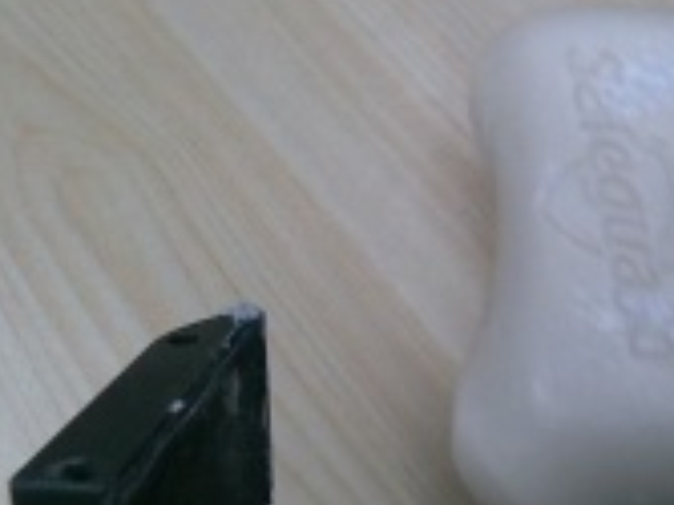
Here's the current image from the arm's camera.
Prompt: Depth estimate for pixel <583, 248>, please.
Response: 5.1 in

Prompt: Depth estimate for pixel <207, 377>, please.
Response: 3.3 in

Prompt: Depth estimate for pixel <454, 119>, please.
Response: 7.1 in

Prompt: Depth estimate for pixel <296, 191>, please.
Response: 7.0 in

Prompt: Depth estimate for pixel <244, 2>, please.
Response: 7.9 in

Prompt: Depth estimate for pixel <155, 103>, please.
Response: 7.6 in

